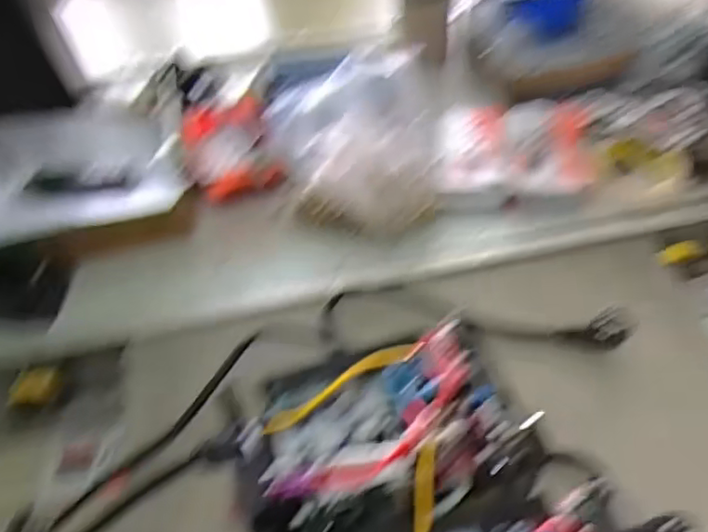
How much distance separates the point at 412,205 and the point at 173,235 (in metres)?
0.281

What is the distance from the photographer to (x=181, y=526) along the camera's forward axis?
0.513 meters

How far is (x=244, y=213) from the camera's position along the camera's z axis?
73.8 cm

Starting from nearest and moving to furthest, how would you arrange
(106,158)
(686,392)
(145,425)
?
(686,392)
(145,425)
(106,158)

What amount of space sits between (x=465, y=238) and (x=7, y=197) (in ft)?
1.713

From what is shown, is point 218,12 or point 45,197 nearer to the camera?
point 45,197

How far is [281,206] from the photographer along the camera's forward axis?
73.8cm

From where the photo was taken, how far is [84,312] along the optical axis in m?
0.669

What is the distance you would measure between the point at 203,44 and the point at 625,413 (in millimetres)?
1400

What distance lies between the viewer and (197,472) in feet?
1.398

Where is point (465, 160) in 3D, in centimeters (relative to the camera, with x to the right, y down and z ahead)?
(13.7, -13.0, 76.5)

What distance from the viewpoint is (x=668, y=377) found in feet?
1.903

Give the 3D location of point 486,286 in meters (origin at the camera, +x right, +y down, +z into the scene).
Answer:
(0.140, 0.022, 0.660)

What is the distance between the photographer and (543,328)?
0.624 meters

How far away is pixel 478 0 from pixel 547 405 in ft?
2.100

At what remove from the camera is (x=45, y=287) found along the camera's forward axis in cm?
65.5

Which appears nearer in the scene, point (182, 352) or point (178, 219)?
point (182, 352)

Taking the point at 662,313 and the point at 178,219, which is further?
the point at 178,219

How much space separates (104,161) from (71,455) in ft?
1.134

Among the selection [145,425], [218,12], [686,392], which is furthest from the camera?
[218,12]

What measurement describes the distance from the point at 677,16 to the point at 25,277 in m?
0.846

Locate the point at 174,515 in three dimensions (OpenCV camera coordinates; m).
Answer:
(-0.150, 0.208, 0.519)

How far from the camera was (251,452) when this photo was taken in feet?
1.393
